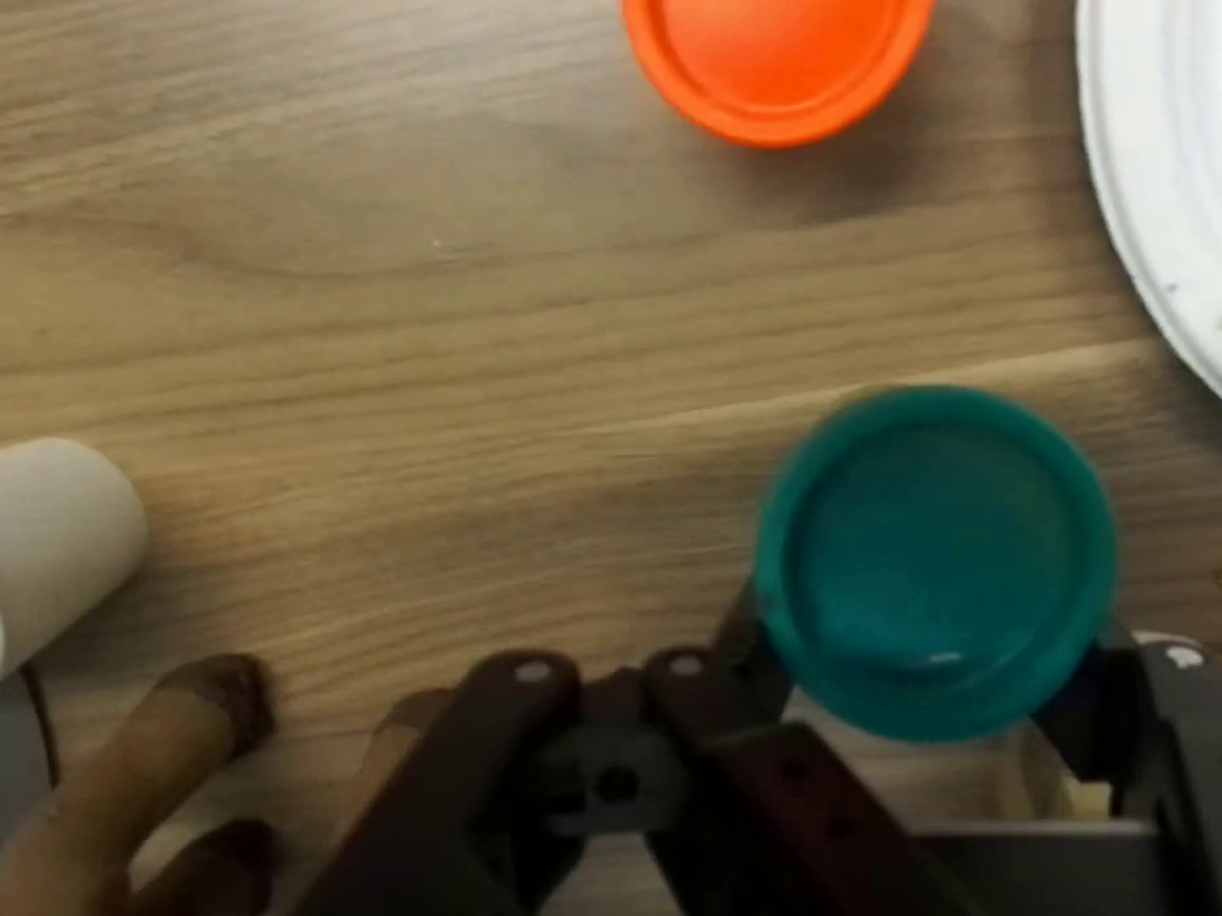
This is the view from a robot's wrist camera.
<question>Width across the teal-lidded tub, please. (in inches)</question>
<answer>2.0 inches</answer>
